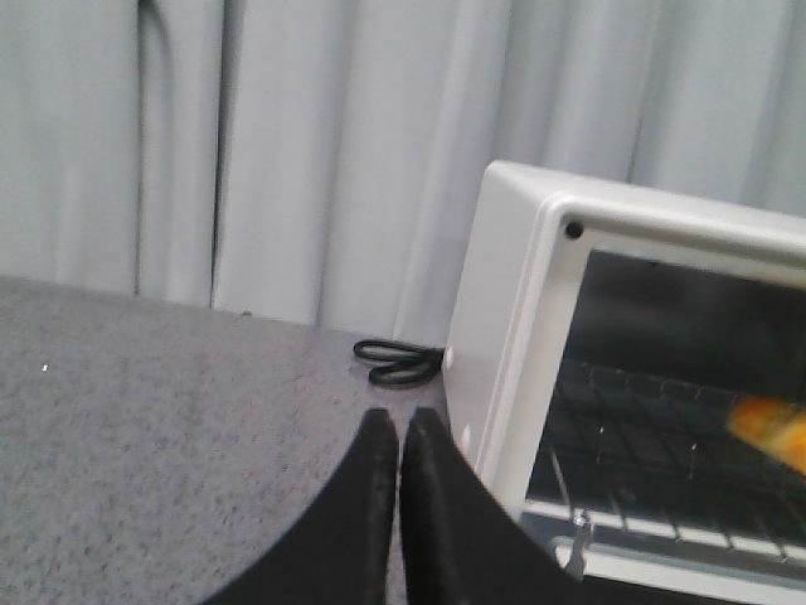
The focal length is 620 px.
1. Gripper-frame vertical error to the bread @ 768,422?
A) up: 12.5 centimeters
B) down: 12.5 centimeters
B) down: 12.5 centimeters
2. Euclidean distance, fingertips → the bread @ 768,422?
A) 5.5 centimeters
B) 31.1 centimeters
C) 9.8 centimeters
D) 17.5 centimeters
B) 31.1 centimeters
